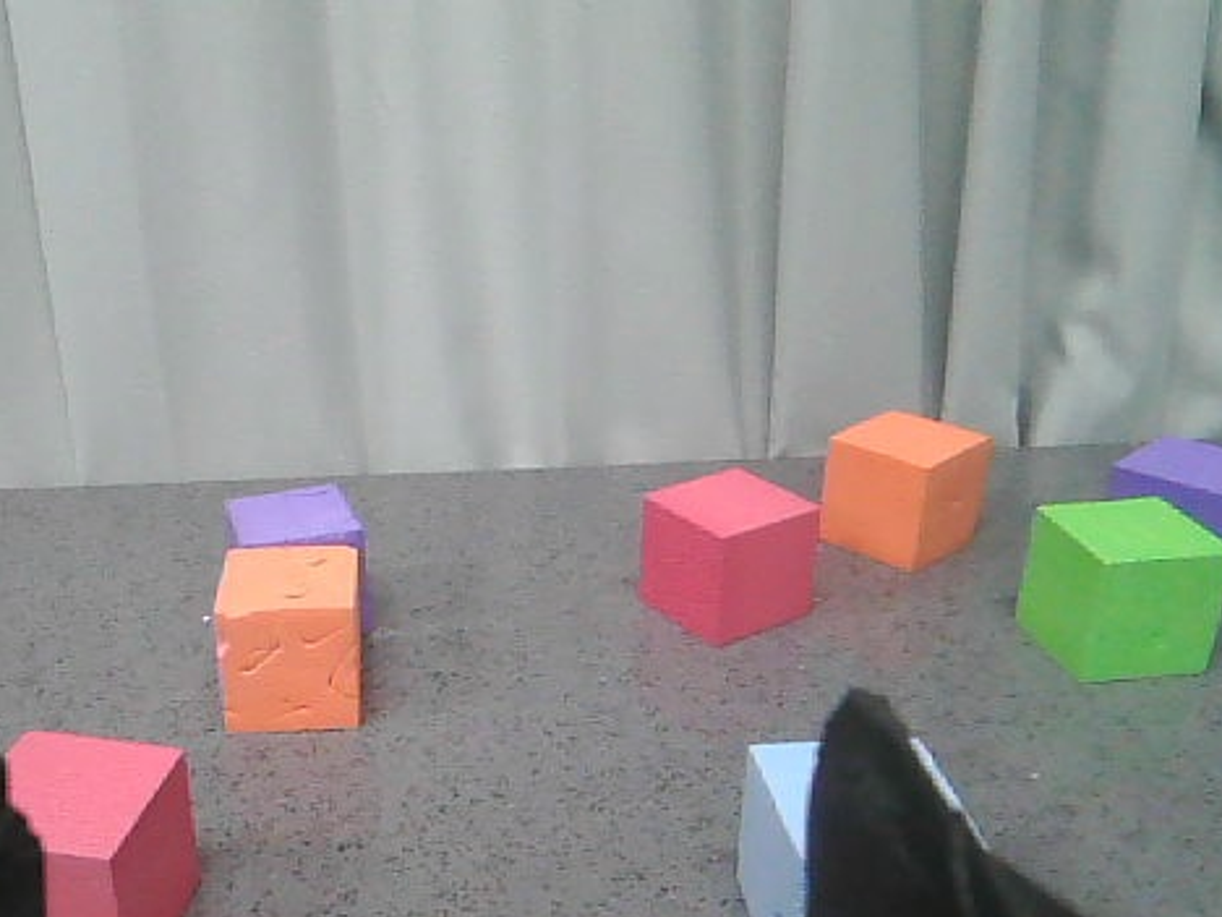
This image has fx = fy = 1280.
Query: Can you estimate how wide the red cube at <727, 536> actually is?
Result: I'd estimate 82 millimeters.
